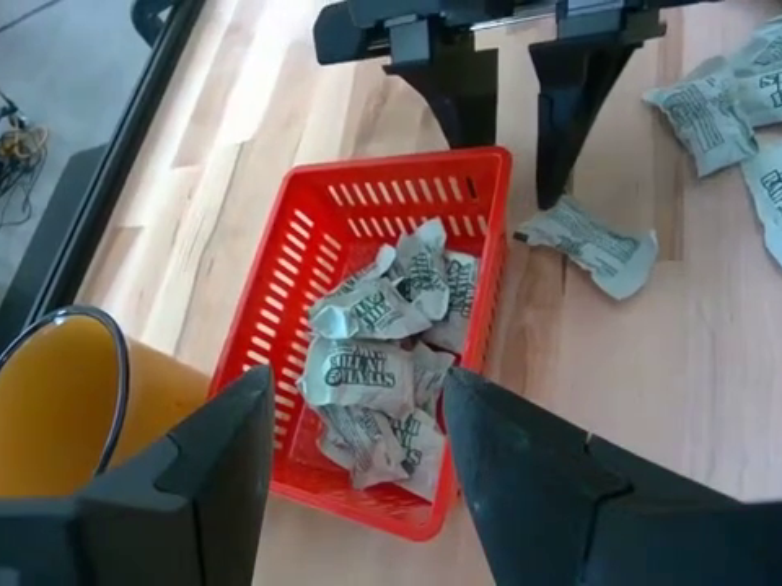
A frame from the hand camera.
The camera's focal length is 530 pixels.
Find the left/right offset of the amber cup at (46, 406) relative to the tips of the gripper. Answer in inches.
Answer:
5.8 in left
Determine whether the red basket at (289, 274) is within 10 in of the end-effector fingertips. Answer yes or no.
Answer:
yes
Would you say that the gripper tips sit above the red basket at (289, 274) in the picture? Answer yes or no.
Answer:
no
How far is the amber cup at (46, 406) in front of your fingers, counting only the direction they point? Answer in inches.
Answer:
5.4 in
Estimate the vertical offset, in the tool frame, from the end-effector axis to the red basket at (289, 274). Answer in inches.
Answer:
1.0 in down
